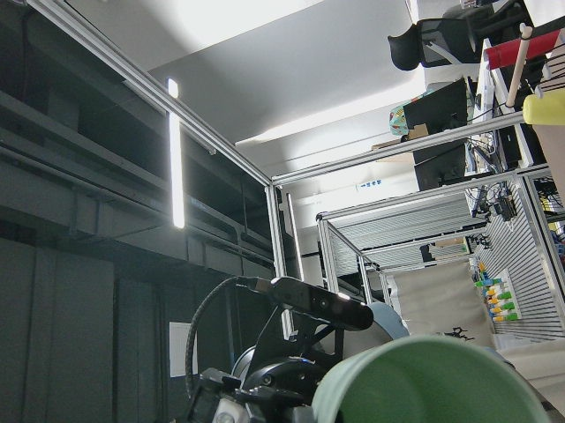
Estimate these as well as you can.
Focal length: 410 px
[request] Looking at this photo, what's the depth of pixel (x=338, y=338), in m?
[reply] 0.348 metres
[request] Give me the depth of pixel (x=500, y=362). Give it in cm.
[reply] 16.6 centimetres
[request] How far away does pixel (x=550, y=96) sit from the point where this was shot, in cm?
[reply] 78.3 centimetres
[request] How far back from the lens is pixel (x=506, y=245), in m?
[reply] 2.325 metres
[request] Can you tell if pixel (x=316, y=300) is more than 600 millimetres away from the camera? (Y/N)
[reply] N
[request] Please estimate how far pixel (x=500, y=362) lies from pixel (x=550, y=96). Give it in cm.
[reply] 80.3 centimetres
